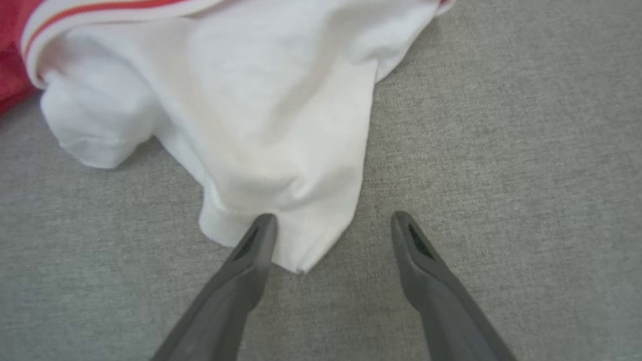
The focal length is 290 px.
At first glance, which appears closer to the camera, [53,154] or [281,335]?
[281,335]

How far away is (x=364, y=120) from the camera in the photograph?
4.27 inches

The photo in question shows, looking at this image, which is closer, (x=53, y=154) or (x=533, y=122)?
(x=533, y=122)

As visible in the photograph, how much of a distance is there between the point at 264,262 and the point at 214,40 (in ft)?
0.255

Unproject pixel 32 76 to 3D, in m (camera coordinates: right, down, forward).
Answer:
(-0.097, -0.035, 0.104)

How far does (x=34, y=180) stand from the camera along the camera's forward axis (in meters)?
0.128

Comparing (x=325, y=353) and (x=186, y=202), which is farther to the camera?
(x=186, y=202)

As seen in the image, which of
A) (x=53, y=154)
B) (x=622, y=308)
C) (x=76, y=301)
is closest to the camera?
(x=622, y=308)

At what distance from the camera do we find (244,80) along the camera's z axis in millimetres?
104

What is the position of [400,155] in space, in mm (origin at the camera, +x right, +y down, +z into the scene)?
(30, -9, 109)

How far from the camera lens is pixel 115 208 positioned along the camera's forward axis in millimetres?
117

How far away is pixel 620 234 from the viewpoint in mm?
89

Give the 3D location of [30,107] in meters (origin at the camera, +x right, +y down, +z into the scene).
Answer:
(-0.136, -0.034, 0.144)

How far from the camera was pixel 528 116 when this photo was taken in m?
0.106

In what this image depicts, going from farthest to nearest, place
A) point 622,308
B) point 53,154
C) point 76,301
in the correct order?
point 53,154
point 76,301
point 622,308

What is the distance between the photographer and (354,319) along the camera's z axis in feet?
0.307

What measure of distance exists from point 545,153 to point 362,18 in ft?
0.272

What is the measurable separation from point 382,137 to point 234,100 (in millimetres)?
54

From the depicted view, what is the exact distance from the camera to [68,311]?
4.18 inches

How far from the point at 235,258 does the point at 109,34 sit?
0.081 metres

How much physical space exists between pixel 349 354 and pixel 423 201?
0.059 m

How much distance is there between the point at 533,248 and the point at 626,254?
3.4 centimetres

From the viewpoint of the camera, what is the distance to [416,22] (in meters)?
0.109
